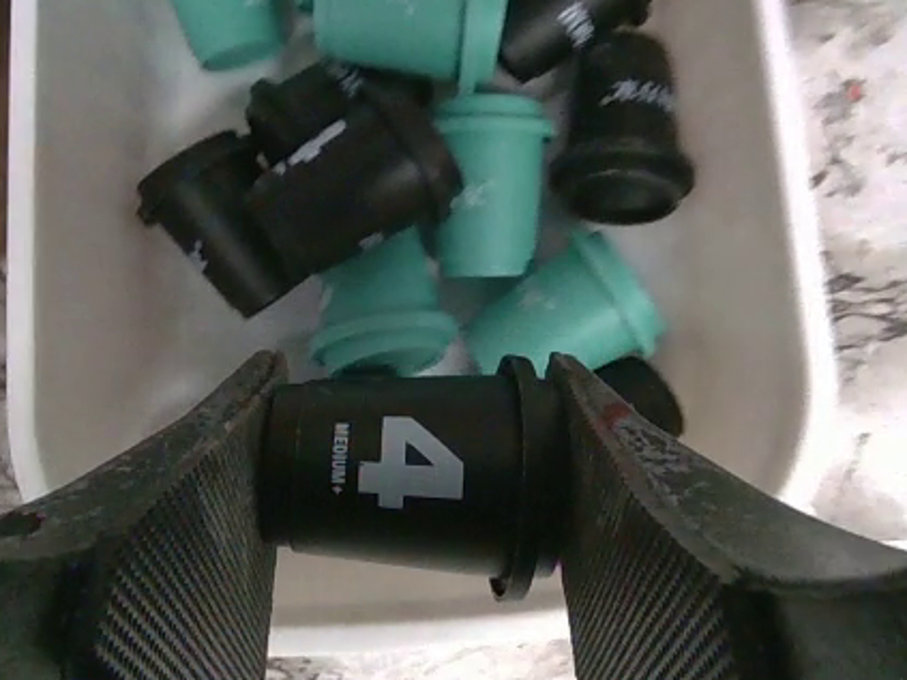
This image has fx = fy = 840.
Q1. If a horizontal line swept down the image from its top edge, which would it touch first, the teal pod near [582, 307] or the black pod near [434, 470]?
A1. the teal pod

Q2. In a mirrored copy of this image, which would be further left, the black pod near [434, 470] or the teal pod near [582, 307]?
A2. the teal pod

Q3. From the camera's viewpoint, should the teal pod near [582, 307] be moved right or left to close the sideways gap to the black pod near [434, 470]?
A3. left

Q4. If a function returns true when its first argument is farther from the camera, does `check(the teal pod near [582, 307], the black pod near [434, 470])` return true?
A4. yes

